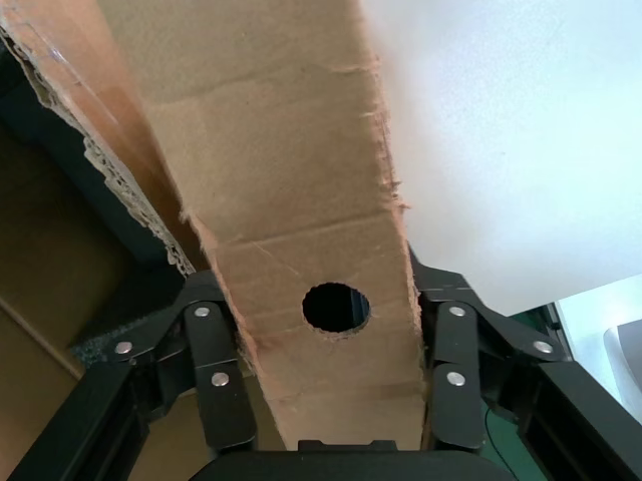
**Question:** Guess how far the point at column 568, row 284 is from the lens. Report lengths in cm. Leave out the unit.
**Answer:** 43.6

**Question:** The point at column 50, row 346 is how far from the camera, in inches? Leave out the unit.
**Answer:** 15.6

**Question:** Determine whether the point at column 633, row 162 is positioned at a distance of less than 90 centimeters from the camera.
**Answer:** yes

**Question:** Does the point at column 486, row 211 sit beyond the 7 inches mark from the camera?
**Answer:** yes

